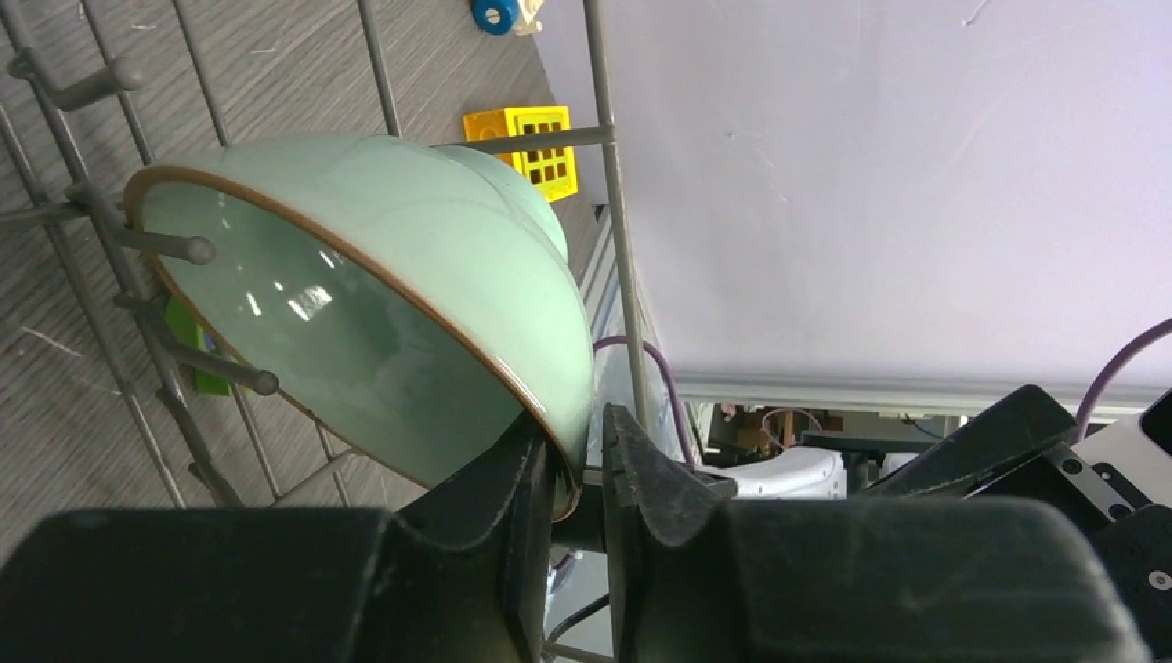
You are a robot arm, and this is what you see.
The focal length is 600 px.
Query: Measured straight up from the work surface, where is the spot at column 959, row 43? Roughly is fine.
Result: Approx. 30 cm
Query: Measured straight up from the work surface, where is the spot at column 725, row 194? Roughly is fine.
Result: Approx. 12 cm
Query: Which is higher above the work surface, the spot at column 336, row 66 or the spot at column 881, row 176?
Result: The spot at column 881, row 176
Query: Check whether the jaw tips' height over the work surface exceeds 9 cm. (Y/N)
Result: Y
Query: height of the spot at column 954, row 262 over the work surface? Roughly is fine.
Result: Approx. 32 cm
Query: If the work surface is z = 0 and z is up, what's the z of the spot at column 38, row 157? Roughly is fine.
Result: Approx. 0 cm
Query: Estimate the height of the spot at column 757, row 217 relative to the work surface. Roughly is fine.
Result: Approx. 14 cm
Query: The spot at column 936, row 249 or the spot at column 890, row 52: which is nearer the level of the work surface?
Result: The spot at column 890, row 52
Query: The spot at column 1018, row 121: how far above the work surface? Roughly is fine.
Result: Approx. 35 cm
